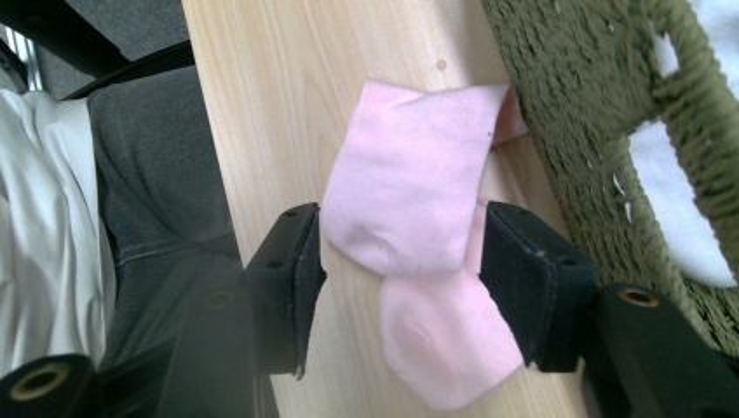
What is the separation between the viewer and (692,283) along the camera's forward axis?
18.0cm

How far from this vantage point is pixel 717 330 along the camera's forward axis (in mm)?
177

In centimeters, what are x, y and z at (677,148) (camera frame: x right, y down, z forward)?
(8.1, -1.6, 9.8)

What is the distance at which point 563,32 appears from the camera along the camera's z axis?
13.7 cm

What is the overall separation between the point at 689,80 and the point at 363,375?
0.632 feet

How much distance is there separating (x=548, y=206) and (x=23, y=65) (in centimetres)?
151.9

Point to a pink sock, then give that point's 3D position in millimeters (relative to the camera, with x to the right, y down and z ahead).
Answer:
(410, 201), at (20, -4, 183)

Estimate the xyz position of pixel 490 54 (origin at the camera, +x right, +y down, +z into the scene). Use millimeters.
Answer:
(69, -87, 214)

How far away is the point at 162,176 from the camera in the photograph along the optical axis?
0.335 m

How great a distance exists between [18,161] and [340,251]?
27.5 cm

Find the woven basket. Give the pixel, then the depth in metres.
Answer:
(593, 122), 0.138 metres

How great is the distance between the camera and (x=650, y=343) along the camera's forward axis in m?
0.055

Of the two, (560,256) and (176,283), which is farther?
(176,283)

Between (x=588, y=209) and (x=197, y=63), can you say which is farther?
(x=197, y=63)

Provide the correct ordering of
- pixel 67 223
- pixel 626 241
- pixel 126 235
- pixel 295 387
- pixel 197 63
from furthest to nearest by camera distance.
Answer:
pixel 126 235 > pixel 67 223 > pixel 197 63 > pixel 295 387 > pixel 626 241

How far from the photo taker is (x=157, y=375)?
0.203ft

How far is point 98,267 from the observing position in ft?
0.997

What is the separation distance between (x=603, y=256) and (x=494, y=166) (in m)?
0.071

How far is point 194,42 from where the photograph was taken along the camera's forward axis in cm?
25.4
